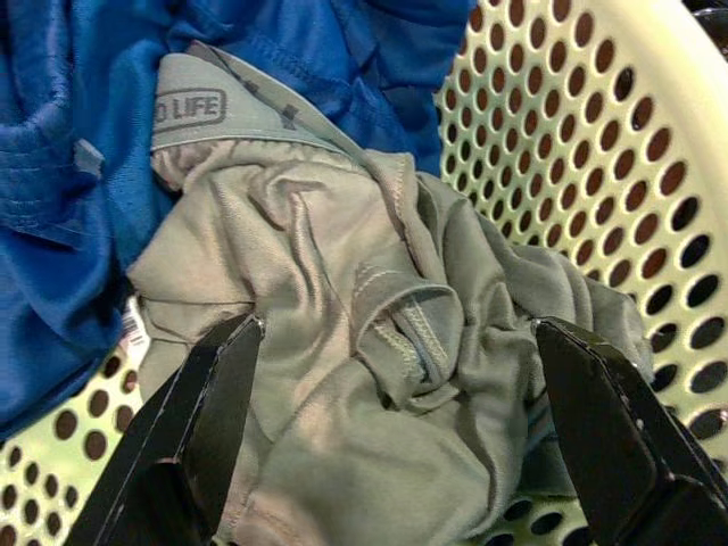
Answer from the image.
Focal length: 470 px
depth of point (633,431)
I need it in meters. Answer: 0.071 meters
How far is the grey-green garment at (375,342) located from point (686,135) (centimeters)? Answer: 10.2 centimeters
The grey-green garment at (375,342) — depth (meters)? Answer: 0.128 meters
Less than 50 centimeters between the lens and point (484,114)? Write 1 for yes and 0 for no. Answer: 1
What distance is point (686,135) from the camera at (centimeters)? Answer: 12.7 centimeters
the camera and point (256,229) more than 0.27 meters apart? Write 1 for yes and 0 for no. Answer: 0
